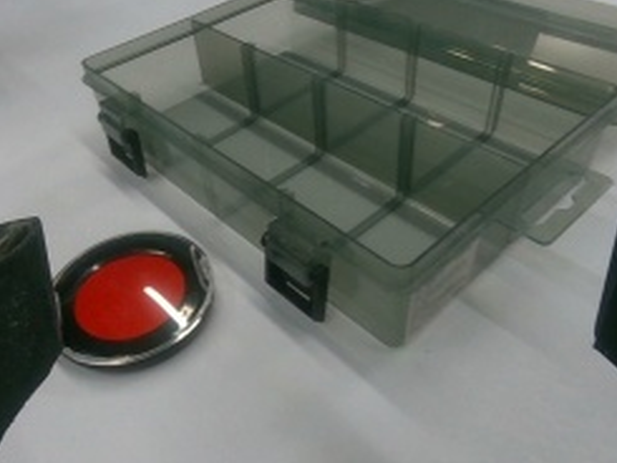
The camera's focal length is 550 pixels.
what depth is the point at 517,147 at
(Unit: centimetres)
25.2 cm

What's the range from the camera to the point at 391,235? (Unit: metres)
0.215 m

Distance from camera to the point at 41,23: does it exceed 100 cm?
Nope

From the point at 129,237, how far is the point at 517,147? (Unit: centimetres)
17.5 cm

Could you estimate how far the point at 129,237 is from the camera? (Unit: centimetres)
21.4 cm

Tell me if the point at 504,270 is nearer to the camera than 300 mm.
Yep

